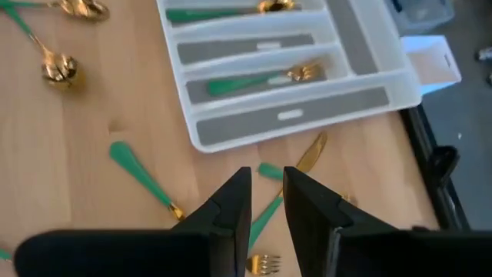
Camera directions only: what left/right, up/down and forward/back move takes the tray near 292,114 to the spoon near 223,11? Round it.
left: 11 cm / up: 16 cm / forward: 1 cm
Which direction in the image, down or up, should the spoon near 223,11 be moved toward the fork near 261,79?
down
